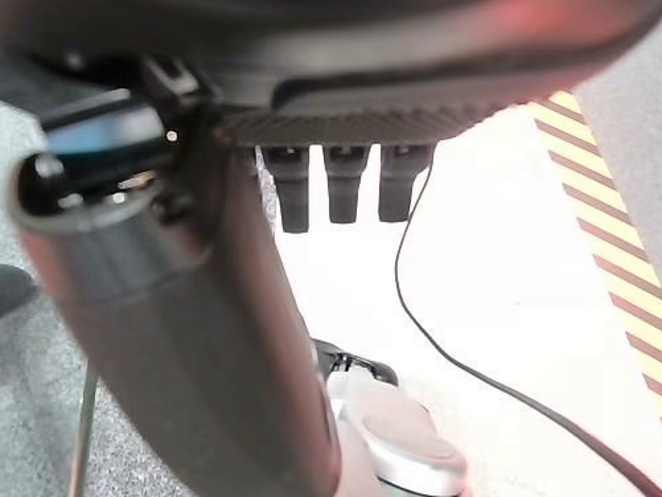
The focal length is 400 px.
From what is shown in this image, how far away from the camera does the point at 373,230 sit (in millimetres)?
657

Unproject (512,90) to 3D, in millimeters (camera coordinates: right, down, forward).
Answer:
(24, -21, 56)

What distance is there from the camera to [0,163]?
682 millimetres

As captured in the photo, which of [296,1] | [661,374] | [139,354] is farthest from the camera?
[661,374]

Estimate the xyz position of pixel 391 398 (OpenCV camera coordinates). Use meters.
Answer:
(0.050, 0.126, 0.337)

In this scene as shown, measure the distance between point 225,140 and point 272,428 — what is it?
0.202 ft

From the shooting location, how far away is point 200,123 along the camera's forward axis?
0.060 m

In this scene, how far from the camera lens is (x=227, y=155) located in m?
0.065

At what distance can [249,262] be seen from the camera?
72mm

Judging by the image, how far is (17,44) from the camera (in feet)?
0.156

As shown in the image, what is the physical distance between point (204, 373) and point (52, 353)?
2.249 feet

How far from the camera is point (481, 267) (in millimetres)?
639

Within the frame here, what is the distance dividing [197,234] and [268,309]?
2.3 centimetres

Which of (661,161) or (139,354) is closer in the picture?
(139,354)

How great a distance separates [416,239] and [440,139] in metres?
0.588

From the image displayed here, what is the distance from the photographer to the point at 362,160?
12.5 cm

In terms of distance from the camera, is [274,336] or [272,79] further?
[274,336]

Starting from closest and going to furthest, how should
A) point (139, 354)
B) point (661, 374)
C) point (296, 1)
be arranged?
point (296, 1) → point (139, 354) → point (661, 374)

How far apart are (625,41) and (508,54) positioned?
0.050 ft

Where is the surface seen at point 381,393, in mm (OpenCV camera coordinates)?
(42, 123, 341)

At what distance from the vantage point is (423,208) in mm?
666

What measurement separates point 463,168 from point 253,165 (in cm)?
66.4

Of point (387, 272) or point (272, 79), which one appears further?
point (387, 272)
